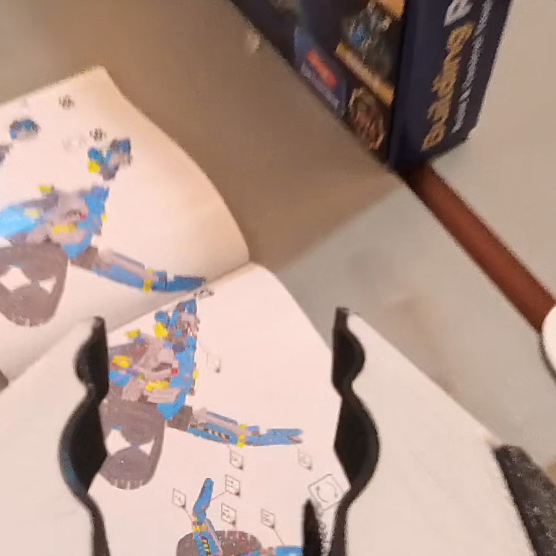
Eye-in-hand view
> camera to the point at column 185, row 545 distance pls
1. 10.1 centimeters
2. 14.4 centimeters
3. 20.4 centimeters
3
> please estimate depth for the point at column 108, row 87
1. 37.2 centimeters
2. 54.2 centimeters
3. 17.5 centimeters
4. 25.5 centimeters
1
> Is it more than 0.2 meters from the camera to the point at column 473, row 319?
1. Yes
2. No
1
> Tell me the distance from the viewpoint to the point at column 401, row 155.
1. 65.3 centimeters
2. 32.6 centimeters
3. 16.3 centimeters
2
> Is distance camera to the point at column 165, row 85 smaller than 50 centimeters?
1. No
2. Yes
2
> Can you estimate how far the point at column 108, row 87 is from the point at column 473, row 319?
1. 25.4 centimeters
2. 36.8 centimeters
1
